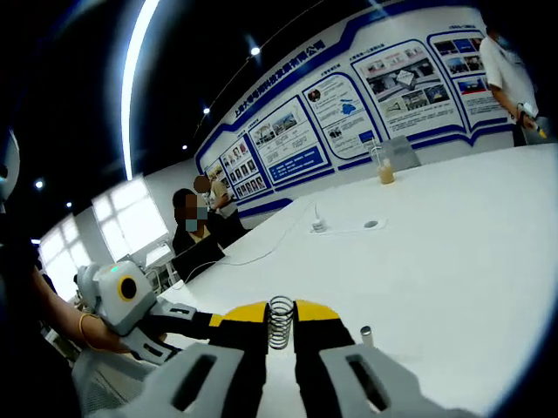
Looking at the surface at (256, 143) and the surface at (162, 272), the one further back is the surface at (256, 143).
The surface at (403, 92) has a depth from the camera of 128 cm.
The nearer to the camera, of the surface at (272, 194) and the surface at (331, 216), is the surface at (331, 216).
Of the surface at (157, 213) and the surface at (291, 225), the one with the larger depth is the surface at (157, 213).
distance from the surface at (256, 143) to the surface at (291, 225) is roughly 252 cm
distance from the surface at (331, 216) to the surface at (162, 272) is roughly 254 cm
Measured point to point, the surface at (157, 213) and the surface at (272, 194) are 307 cm apart.
